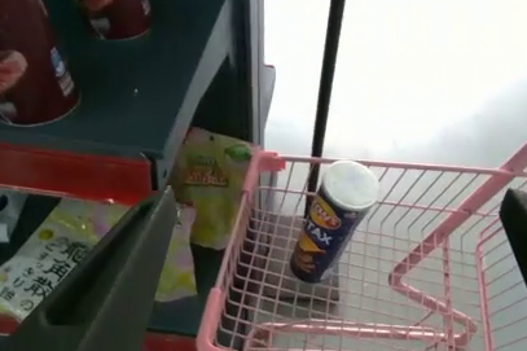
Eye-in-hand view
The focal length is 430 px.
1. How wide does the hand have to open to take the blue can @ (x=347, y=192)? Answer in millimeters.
59 mm
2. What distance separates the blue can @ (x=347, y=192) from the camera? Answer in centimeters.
48.0 cm
